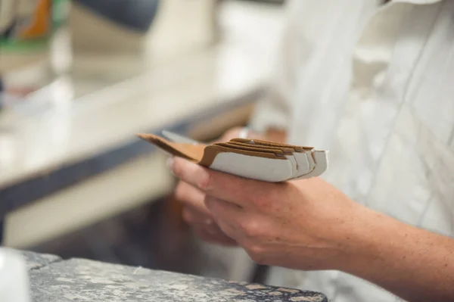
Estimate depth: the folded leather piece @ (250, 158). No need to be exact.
The camera is 689 millimeters from the folded leather piece @ (250, 158).
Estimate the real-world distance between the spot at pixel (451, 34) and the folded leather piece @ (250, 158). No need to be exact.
Straight line: 296 millimeters.
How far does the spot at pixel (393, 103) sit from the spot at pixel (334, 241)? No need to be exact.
Approximately 199 millimeters.
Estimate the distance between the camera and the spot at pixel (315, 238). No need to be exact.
It's roughly 776 millimeters from the lens.
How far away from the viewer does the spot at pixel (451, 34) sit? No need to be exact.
Maybe 851 millimeters.
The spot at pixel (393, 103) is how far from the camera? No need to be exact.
Maybe 899 millimeters.
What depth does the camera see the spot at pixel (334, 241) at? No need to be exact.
779 millimeters or so.
